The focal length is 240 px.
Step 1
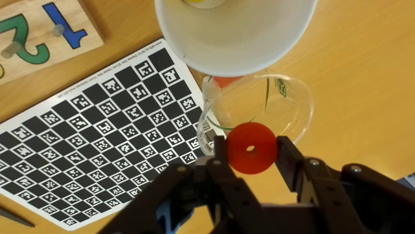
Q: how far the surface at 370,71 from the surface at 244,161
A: 258 mm
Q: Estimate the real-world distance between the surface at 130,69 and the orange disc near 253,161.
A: 158 mm
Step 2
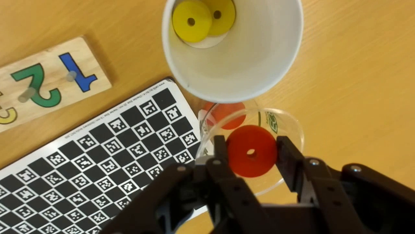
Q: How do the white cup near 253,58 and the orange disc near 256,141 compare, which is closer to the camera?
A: The orange disc
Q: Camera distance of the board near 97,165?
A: 282 mm
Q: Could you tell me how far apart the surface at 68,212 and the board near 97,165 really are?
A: 81 mm
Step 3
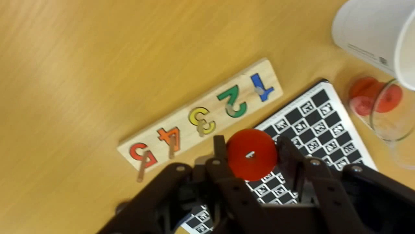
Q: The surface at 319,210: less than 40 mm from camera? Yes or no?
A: No
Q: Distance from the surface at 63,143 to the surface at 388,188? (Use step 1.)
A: 310 mm
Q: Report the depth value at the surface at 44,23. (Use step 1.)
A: 200 mm
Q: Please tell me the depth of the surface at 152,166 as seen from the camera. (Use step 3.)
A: 322 mm
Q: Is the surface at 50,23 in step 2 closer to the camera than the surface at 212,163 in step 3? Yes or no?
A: No
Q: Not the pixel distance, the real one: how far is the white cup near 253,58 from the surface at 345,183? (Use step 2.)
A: 120 mm
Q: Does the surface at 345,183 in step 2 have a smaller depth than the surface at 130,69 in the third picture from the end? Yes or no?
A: Yes
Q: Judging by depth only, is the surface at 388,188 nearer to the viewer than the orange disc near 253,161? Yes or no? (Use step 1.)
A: Yes
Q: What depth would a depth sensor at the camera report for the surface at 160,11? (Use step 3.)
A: 246 mm
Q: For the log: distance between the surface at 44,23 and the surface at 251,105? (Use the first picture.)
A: 227 mm
